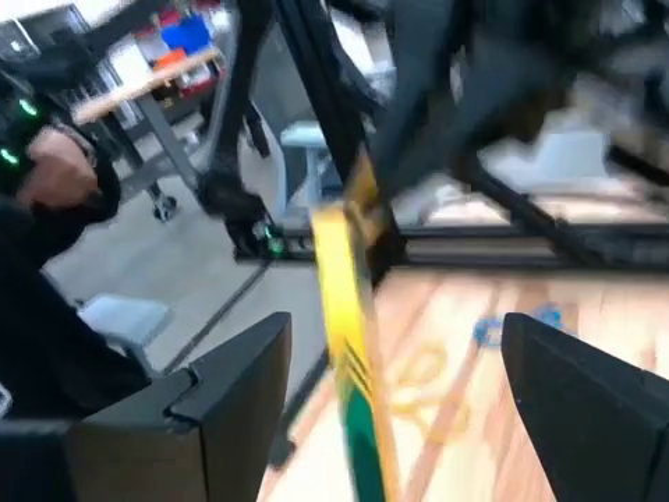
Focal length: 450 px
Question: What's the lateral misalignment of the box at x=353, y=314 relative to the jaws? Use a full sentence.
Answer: The left/right displacement of the box at x=353, y=314 relative to the tool tip is 0.4 inches left.

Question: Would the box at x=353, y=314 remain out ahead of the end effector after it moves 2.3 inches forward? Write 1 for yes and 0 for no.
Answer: 0

